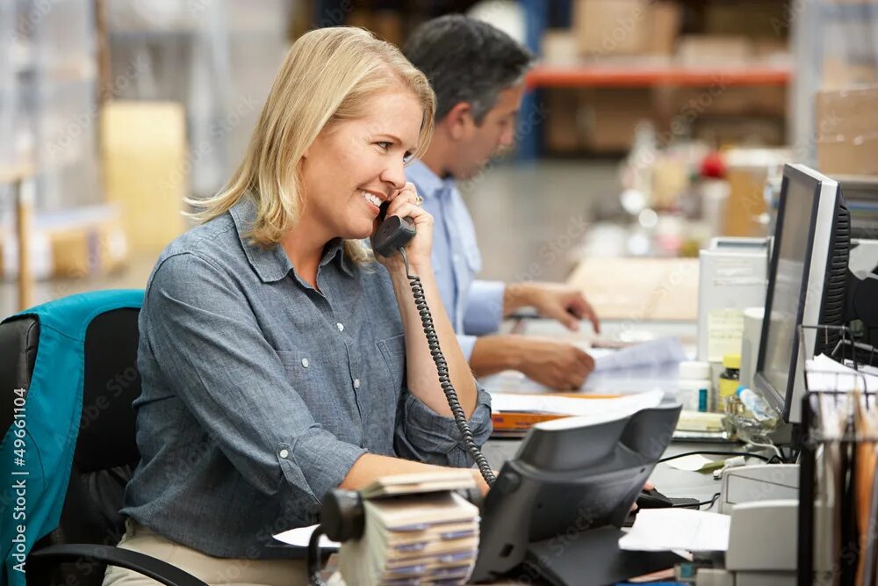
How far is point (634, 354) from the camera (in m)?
5.250
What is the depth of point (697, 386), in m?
4.547
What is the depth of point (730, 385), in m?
4.457
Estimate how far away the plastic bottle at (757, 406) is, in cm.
397.7
